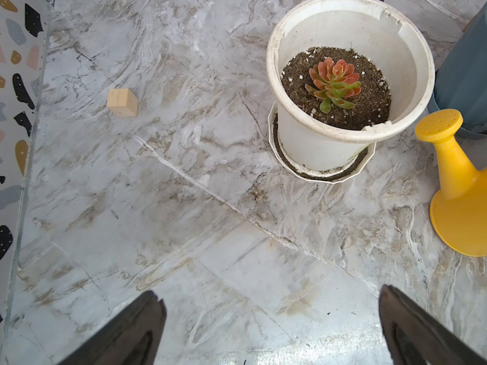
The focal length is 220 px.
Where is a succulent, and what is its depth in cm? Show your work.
Location: (333, 77)
Opposite edges: (320, 62), (349, 108)
Apparent span = √((349 − 320)² + (108 − 62)²) = 54 px
Actual span ≈ 6.0 cm
Distance from the camera = focal length × actual span ÷ apparent span = 220 × 6.0 ÷ 54 = 24.4 cm
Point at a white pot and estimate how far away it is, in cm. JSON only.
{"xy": [346, 21], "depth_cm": 25.3}
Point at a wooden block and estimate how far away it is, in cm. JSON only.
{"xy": [121, 98], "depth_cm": 33.3}
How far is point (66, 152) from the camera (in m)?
0.340
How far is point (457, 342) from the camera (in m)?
0.063
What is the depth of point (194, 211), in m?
0.317
